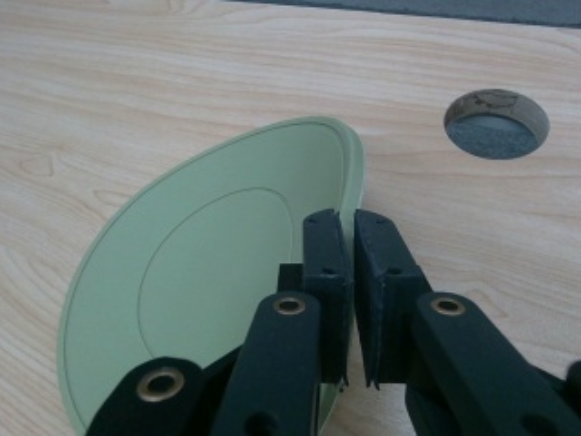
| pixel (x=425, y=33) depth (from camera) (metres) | 0.244 |
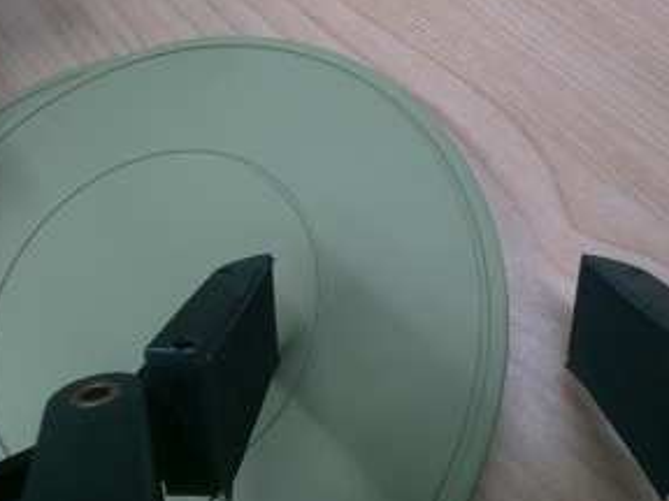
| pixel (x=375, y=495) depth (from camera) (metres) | 0.100 |
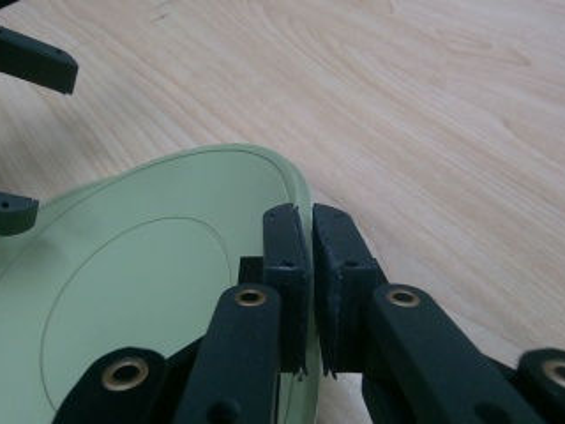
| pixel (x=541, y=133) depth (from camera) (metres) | 0.194 |
